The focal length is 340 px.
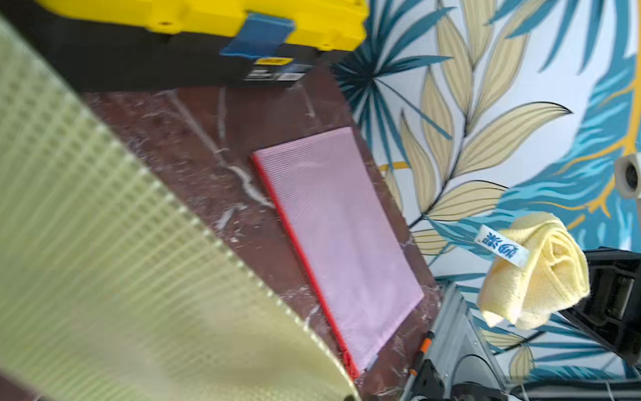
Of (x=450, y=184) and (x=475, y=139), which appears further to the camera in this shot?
(x=450, y=184)

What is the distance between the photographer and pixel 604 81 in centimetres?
47.2

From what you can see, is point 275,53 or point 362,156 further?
point 362,156

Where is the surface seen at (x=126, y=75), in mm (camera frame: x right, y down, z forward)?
(-187, -114, 363)

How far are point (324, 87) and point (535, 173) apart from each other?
416mm

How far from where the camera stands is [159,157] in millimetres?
398

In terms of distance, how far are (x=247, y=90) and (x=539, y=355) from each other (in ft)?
2.591

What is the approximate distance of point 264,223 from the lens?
0.461m

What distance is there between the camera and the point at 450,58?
1.946ft

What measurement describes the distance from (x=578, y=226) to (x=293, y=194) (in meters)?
0.510

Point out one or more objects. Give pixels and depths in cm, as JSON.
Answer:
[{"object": "white tag", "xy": [504, 247], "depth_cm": 21.0}, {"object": "cloth", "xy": [542, 276], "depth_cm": 20.5}]

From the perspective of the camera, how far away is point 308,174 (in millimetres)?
546

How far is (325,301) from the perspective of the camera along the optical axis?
487mm

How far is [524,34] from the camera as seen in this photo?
51.5 cm

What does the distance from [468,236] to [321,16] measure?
1.674 feet

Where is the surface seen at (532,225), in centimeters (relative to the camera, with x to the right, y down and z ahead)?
(14.4, 1.6, 21.2)

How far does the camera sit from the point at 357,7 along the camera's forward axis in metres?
0.439

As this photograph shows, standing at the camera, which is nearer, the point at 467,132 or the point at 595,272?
the point at 595,272
